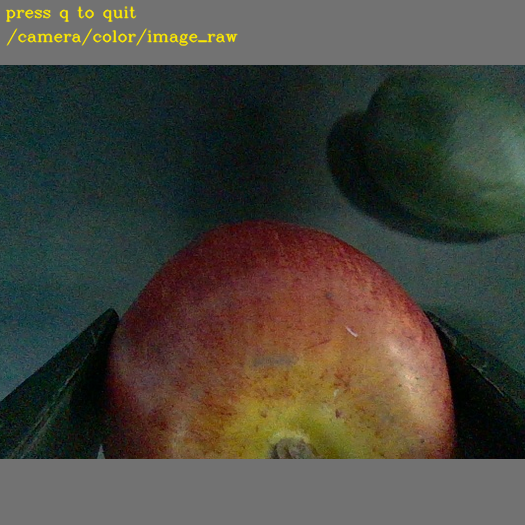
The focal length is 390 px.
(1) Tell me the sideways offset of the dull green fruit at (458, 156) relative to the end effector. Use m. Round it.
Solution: right: 0.09 meters
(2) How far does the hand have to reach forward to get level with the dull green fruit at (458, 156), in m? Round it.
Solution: 0.08 meters
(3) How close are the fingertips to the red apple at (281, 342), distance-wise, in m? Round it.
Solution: 0.04 meters
